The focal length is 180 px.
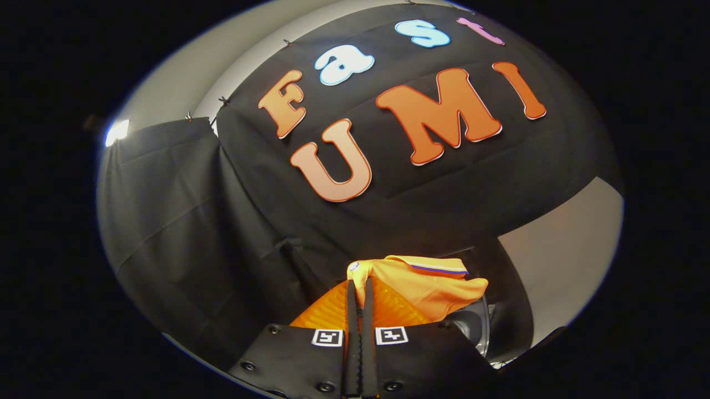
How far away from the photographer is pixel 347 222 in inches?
31.83

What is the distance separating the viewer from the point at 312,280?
86.3 centimetres

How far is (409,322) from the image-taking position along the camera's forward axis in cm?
7.8

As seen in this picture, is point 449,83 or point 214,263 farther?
point 214,263

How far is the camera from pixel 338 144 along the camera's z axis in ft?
2.120

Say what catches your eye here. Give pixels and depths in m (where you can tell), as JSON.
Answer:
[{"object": "round grey washing machine", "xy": [471, 324], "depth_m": 0.317}, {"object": "soft orange shirt", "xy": [427, 288]}]

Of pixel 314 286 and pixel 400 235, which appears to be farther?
pixel 314 286

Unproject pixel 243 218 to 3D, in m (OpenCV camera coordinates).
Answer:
(-0.568, 0.066, 0.752)

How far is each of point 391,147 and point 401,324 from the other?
1.991 feet

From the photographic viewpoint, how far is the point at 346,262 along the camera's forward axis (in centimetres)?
93.3

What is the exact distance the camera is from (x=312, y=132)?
0.659 meters

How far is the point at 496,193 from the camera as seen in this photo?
535mm

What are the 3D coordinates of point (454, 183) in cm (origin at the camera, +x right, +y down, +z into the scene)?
(33.2, -9.4, 58.0)

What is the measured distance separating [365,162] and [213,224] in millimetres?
766

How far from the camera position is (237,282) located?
0.625 m

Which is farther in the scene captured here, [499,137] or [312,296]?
[312,296]

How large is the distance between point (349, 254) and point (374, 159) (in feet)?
1.816

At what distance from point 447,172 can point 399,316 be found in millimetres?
598
